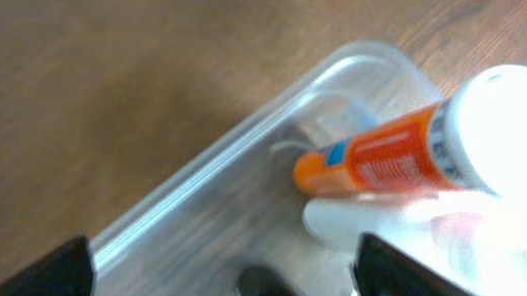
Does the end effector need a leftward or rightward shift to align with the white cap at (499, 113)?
Right.
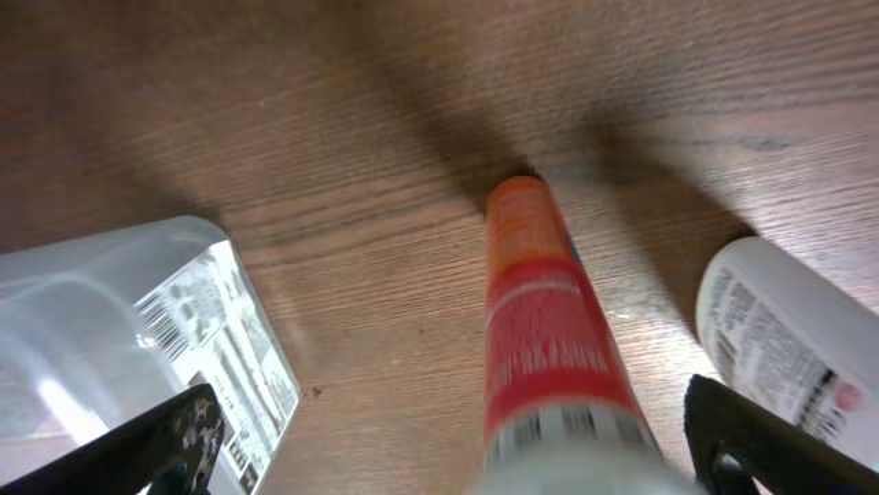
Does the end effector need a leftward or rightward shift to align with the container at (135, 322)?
Left.
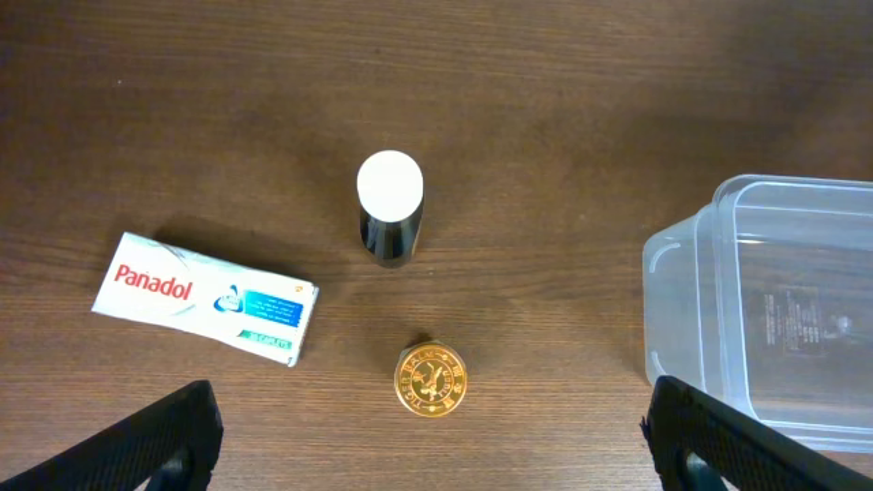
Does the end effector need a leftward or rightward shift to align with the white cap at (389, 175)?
Left.
